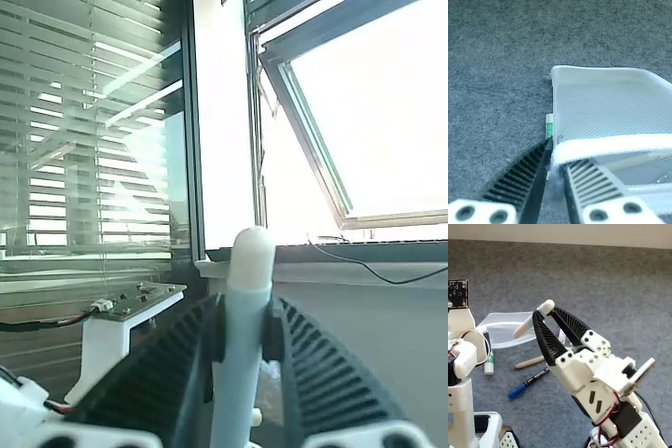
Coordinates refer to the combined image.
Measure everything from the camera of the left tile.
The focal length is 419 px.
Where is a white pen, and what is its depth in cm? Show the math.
Location: (244, 308)
Opposite edges: (224, 335), (262, 340)
Span in pixels = sqrt((262 - 224)^2 + (340 - 335)^2) = 38 px
Real span: about 1.1 cm
Distance from the camera = focal length * real span / span in pixels = 419 * 1.1 / 38 = 12.1 cm
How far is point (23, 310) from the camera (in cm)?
63.4
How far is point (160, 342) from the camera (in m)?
0.102
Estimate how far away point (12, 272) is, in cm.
62.7
